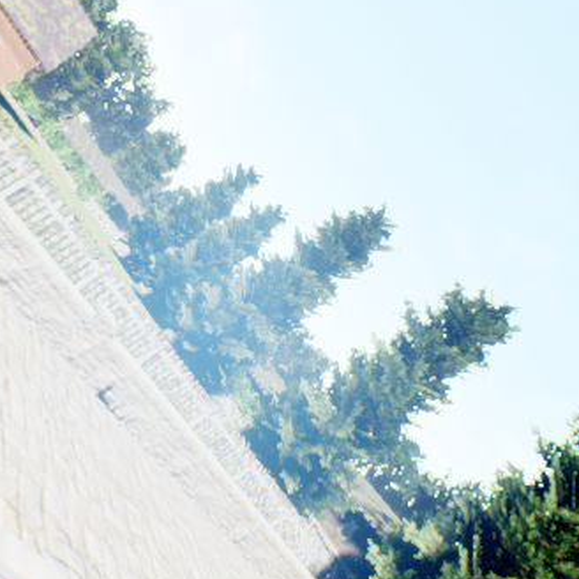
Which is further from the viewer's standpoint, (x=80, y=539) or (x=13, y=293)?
(x=13, y=293)

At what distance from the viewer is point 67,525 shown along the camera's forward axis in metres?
5.28

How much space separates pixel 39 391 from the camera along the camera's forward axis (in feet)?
22.5

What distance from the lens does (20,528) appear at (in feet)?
14.5

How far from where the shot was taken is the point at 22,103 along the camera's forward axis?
68604 millimetres

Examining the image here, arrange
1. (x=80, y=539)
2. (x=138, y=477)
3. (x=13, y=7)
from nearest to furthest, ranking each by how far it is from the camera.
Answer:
(x=80, y=539) < (x=138, y=477) < (x=13, y=7)

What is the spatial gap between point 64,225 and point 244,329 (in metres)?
18.9

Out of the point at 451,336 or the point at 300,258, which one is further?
the point at 300,258

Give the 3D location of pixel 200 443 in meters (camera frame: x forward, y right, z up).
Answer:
(10.79, -1.74, -2.91)

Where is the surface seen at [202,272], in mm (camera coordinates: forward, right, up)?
(34751, -5566, 1102)

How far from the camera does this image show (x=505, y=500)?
17.9 m

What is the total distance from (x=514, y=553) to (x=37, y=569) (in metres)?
15.5

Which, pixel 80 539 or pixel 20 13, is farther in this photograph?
pixel 20 13

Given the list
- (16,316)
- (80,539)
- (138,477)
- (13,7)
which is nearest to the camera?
(80,539)

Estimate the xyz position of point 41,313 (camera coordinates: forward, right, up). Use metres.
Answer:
(8.36, -3.82, -0.36)

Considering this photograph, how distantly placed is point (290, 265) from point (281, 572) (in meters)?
19.1

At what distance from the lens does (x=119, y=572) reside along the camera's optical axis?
5719 millimetres

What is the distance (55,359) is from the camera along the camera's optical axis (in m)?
8.39

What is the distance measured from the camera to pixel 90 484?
6.51 m

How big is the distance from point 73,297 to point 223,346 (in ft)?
63.5

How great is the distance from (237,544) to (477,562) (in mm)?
8433

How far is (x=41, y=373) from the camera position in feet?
24.1

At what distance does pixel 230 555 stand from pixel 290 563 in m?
2.49
